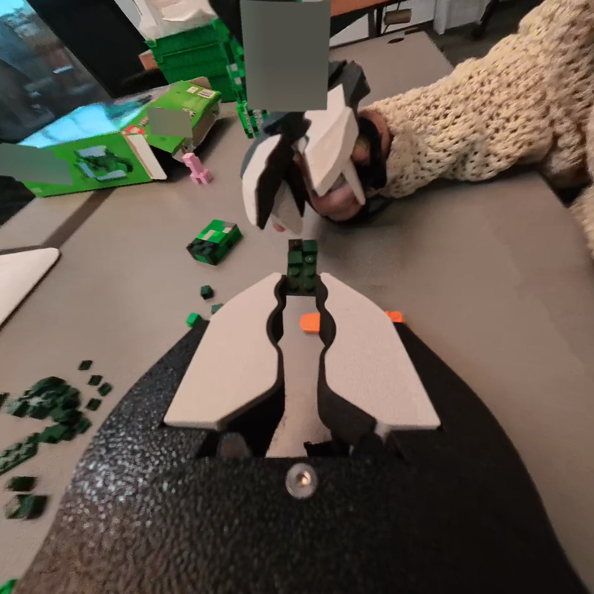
From where this photo was taken, how far away is the spot at (447, 404), in inches? No need to be exact. about 3 inches
Which object, the spot at (265, 354) or the spot at (445, 92), has more distance to the camera? the spot at (445, 92)
Could you check if the spot at (94, 94) is closer to the camera than 200 inches? yes
